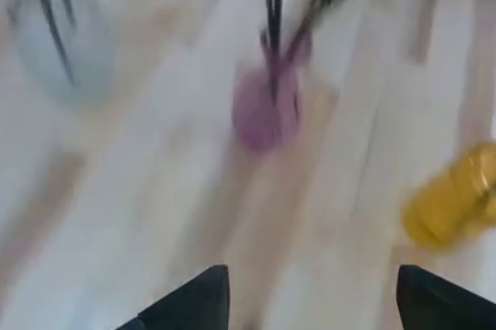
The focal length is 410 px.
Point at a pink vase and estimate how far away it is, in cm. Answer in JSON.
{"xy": [266, 118], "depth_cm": 33.3}
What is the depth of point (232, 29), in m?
0.427
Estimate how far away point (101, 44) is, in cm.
32.3
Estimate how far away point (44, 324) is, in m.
0.283
